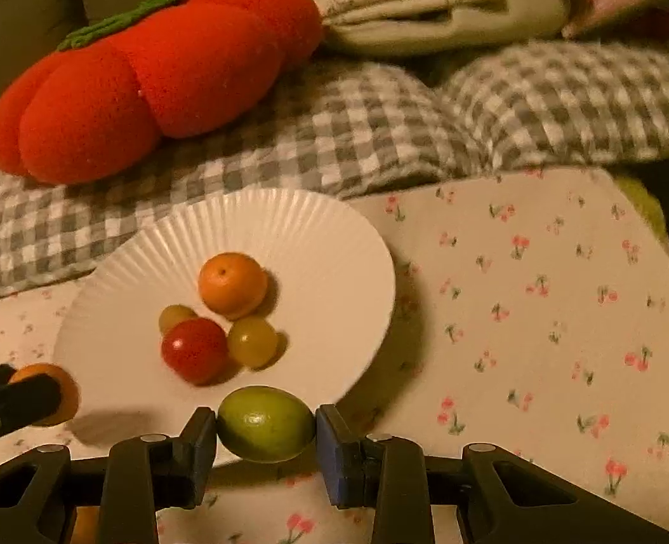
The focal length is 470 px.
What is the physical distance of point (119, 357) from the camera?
0.270m

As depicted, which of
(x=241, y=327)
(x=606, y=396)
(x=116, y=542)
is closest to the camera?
(x=116, y=542)

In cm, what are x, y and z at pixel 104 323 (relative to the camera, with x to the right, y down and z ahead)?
(-15.1, 3.3, 28.6)

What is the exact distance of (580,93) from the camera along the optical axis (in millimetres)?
350

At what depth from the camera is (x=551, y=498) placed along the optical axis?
0.071m

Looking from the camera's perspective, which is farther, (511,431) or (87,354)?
(87,354)

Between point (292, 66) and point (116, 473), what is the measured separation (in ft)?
1.294

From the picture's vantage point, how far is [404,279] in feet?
0.980

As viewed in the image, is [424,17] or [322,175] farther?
[424,17]

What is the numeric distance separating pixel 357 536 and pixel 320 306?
0.432 feet

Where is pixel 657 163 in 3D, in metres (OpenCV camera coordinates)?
(0.296, -0.102, 0.349)

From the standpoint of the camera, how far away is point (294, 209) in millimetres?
315

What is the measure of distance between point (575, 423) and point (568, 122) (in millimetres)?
245

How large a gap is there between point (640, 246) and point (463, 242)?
0.123 metres

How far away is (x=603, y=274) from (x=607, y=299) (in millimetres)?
19

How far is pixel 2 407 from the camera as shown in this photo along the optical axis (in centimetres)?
13.1

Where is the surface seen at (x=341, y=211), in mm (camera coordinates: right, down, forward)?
(5, -38, 297)

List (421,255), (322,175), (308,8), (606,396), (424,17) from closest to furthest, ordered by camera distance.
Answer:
(606,396)
(421,255)
(322,175)
(308,8)
(424,17)

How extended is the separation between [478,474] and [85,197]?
399 mm

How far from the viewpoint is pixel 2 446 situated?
249 mm

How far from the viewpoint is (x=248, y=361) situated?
0.255 metres

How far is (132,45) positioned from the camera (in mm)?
335

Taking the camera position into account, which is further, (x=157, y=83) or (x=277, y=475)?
(x=157, y=83)
